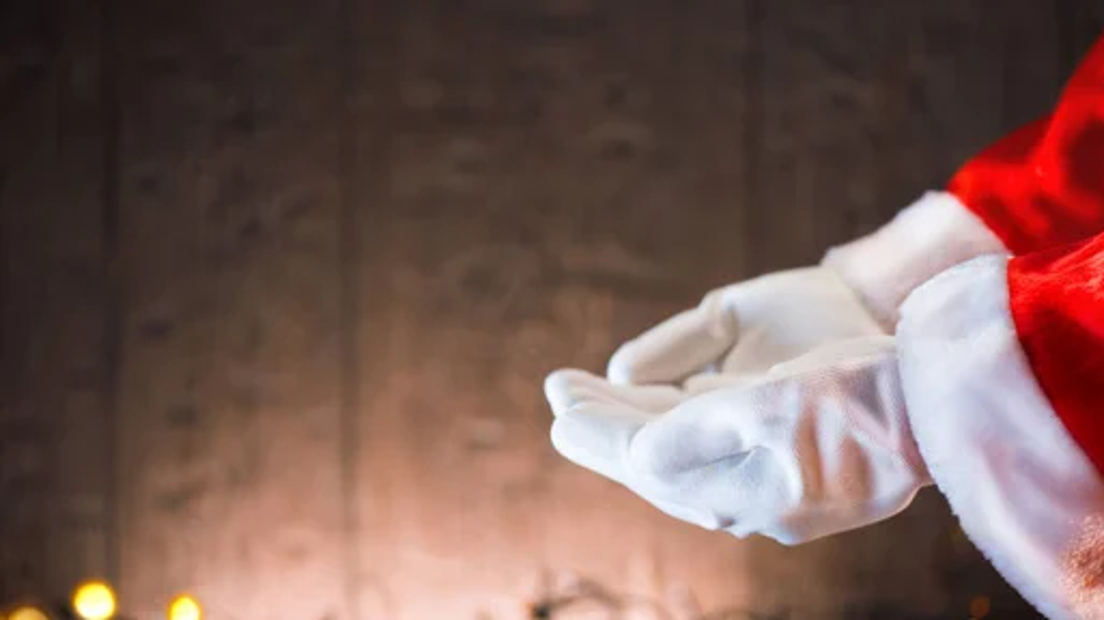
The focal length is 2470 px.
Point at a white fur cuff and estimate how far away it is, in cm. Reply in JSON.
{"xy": [1027, 463], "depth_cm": 113.6}
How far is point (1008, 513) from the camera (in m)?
1.134
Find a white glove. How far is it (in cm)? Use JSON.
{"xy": [754, 444], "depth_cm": 114.8}
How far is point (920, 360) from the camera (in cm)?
114.4
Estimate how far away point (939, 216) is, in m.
1.381
